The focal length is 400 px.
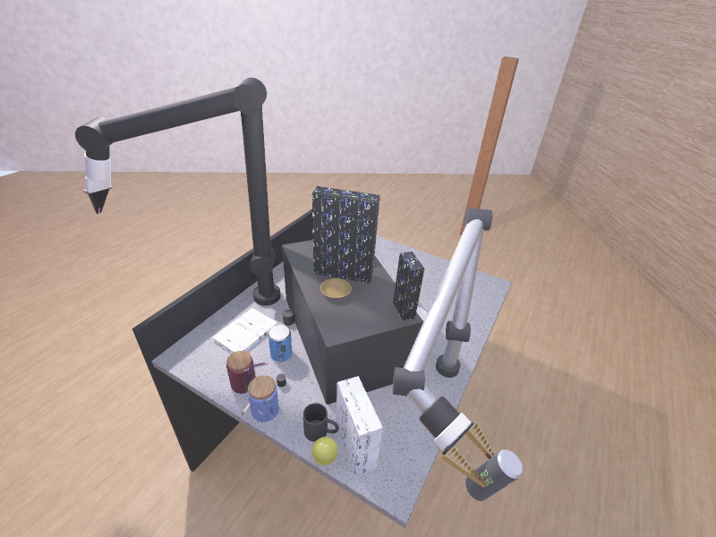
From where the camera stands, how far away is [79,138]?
3.833ft

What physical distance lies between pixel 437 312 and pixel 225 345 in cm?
79.1

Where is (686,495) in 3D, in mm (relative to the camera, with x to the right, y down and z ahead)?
(1487, 1029, 1792)

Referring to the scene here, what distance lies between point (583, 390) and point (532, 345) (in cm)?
37.5

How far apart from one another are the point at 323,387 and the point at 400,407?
0.816 ft

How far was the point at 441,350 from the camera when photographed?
1430mm

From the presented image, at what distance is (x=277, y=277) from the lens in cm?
172.1

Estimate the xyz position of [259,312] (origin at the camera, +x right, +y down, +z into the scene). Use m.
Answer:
(-0.375, 0.170, 1.513)

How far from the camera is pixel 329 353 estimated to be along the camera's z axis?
1.087 meters

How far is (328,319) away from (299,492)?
101.3 cm

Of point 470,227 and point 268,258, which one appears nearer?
point 470,227

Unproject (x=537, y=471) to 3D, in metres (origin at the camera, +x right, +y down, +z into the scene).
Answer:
(0.838, 0.947, 1.847)

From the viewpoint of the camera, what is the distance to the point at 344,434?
1.098 metres

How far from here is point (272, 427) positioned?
3.797 feet

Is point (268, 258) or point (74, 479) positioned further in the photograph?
point (74, 479)

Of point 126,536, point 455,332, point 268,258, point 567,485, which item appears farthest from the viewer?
point 567,485

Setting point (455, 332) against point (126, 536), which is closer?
point (455, 332)

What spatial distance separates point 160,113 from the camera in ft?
3.769

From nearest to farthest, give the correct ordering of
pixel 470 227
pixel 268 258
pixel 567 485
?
pixel 470 227 → pixel 268 258 → pixel 567 485

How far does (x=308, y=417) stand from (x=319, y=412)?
1.50 inches

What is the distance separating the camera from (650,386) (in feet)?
7.474

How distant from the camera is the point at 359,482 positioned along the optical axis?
41.10 inches

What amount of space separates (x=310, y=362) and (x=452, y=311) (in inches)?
24.34
